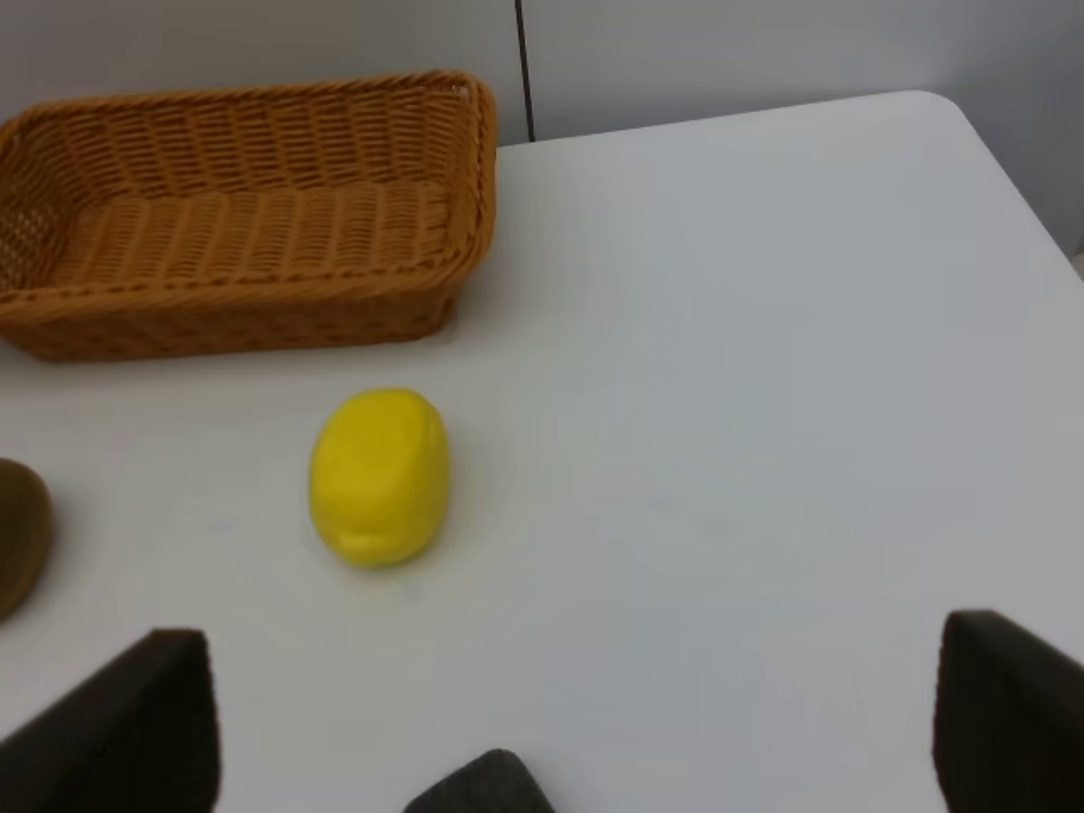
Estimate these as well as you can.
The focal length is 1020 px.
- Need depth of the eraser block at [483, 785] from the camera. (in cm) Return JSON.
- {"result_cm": 36.9}
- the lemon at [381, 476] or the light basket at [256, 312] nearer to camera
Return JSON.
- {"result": "lemon"}
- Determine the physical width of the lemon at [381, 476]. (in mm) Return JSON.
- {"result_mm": 61}
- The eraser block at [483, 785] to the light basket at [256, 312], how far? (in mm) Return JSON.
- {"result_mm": 265}
